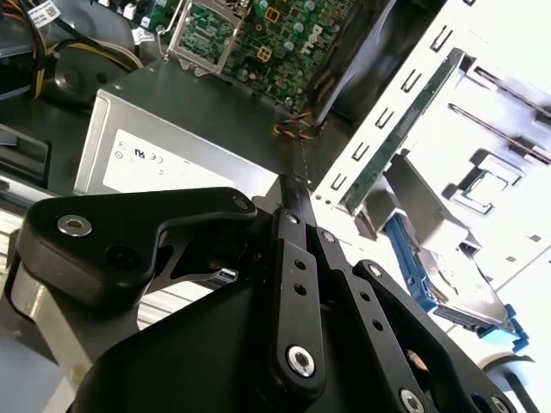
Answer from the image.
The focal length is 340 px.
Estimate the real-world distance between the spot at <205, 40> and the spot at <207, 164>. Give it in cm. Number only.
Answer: 15.5
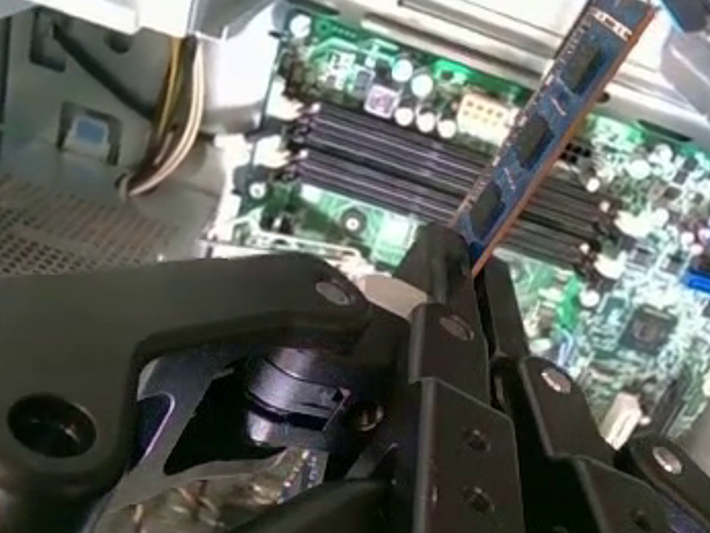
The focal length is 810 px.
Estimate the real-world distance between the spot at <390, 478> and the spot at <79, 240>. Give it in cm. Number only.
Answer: 24.4
